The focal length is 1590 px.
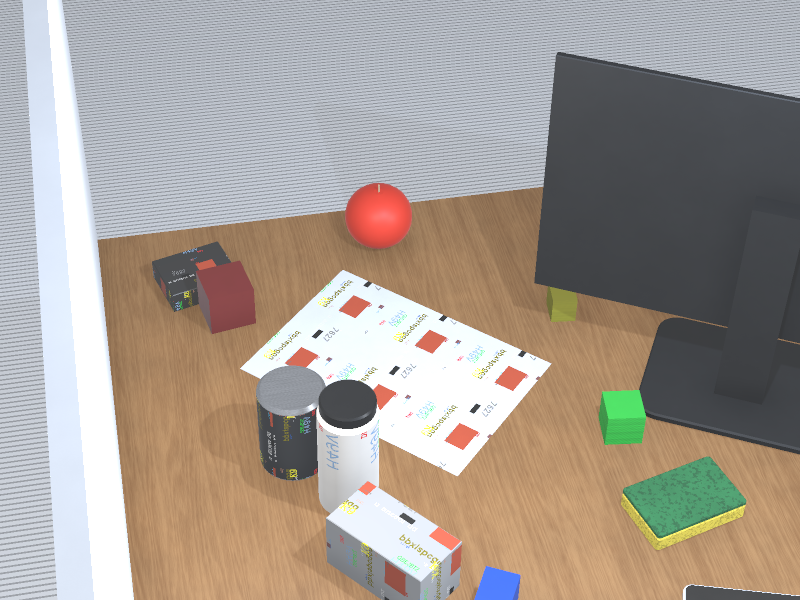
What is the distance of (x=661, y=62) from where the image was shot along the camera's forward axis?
134.17 inches

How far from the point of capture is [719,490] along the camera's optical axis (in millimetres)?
1687

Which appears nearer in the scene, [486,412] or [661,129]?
[661,129]

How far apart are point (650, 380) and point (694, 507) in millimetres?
205

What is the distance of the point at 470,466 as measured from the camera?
174.2cm

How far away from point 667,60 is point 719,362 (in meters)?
1.680

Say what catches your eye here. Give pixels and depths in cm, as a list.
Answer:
- sponge [683,502]: 167.4 cm
- can [289,421]: 165.5 cm

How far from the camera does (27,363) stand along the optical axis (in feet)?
8.885

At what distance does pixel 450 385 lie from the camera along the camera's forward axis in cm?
183.3

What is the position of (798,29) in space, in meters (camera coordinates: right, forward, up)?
(0.880, 3.511, 0.597)

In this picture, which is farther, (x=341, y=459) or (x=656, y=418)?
(x=656, y=418)

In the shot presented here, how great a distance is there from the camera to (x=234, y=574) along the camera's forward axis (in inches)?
64.12

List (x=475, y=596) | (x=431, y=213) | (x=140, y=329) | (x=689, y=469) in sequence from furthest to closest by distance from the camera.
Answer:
(x=431, y=213) > (x=140, y=329) > (x=689, y=469) > (x=475, y=596)

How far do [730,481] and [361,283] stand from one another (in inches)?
20.67

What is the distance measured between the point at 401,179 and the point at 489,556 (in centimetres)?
153.3

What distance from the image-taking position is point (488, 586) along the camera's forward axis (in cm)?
157.5

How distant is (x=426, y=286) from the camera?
77.11 inches

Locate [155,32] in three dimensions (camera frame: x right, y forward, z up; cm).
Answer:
(-53.3, 346.6, 58.3)
